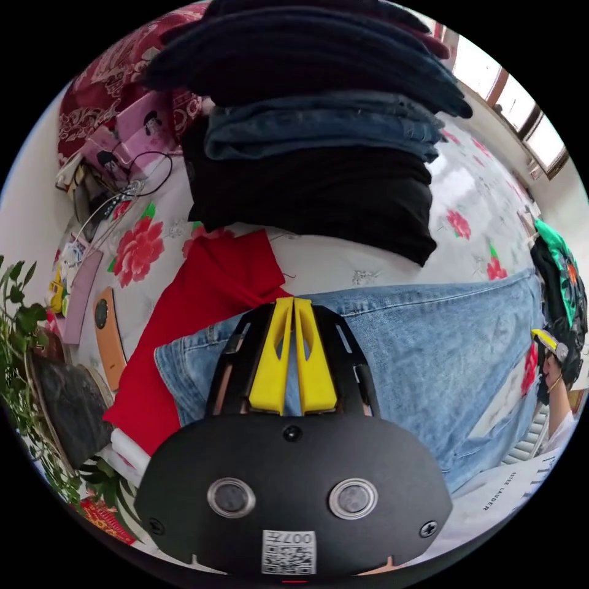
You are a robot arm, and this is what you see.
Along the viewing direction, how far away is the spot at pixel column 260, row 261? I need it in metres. The depth is 0.207 metres.
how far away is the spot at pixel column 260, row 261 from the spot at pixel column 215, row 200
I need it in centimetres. About 9.0 centimetres.
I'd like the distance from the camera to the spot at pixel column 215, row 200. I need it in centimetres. 16.0 centimetres or so.
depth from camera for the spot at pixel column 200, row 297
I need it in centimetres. 18.4 centimetres.
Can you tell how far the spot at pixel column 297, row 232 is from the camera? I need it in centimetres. The camera is 21.8 centimetres from the spot at pixel column 297, row 232.
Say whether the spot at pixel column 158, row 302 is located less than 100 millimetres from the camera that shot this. no
